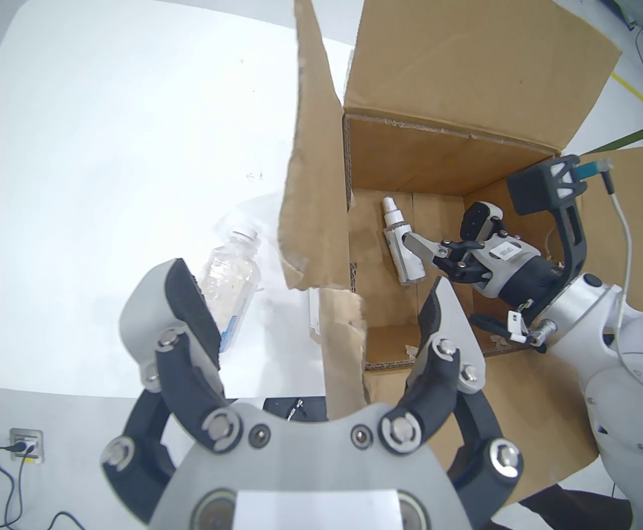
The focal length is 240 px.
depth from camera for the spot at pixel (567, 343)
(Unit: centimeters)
Somewhere near 18.4 centimeters.
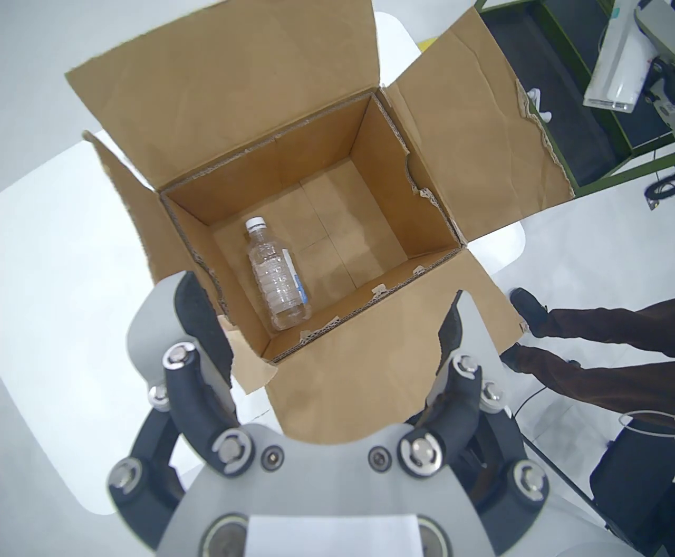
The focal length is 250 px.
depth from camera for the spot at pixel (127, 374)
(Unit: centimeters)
Somewhere near 40.6 centimeters.
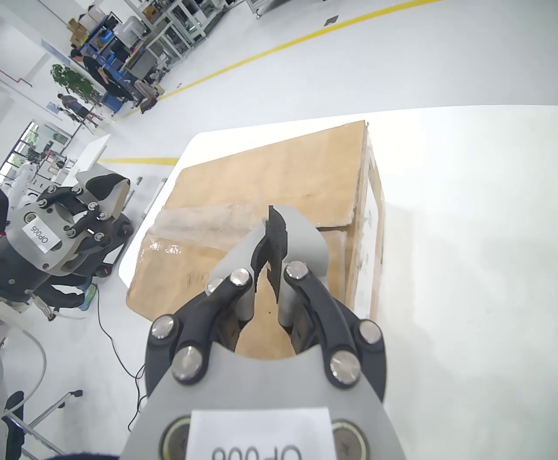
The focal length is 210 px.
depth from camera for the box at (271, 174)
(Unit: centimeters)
Somewhere near 24.9 centimeters.
